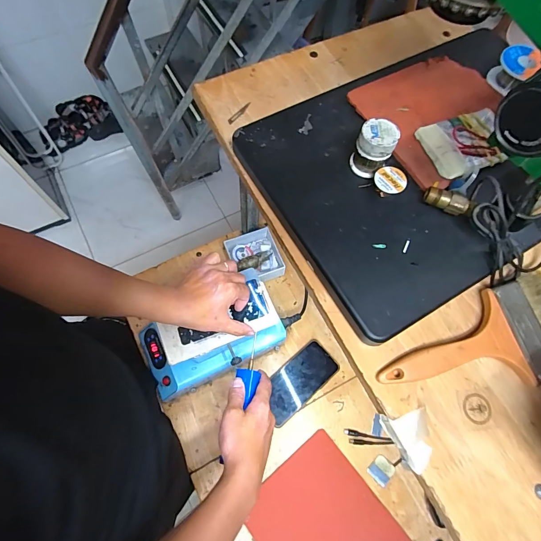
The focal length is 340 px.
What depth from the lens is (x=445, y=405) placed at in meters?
0.285

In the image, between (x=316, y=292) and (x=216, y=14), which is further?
(x=216, y=14)

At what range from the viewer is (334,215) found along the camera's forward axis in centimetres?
32.7

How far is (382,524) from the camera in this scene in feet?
1.851

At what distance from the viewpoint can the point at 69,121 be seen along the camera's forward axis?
1.658 meters

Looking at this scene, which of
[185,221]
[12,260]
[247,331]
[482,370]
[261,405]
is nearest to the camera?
[482,370]

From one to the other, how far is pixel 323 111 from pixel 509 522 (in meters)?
0.399

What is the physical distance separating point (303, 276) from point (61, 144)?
1.758 meters

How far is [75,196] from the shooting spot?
1570 millimetres

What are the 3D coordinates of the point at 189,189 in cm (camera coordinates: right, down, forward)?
(-38.5, -38.4, 163.3)

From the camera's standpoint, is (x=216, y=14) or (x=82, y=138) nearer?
(x=216, y=14)

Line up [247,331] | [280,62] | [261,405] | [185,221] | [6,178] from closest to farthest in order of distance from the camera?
[280,62] < [261,405] < [247,331] < [6,178] < [185,221]

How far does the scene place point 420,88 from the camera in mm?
382

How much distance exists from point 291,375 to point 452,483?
1.345ft

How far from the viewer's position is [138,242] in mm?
1499

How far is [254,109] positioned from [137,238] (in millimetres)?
1235

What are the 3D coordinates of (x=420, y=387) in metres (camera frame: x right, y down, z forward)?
(0.127, 0.099, 0.290)

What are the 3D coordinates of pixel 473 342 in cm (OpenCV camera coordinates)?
(17.3, 6.1, 29.1)

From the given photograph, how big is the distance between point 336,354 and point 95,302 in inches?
18.01

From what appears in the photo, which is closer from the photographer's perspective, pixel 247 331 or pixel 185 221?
pixel 247 331

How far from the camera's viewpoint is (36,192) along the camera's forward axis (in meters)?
1.211

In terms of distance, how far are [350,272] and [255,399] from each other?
0.273 meters

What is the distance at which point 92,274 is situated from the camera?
41.2cm
